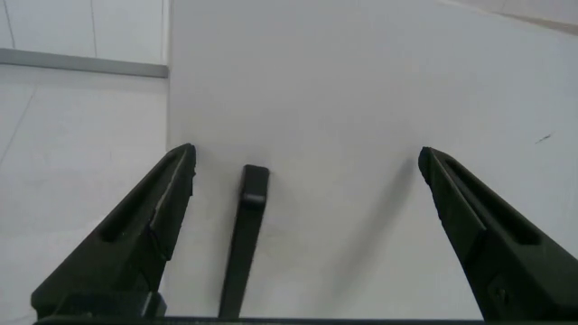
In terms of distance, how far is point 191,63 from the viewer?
121mm

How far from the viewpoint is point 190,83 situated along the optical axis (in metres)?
0.124
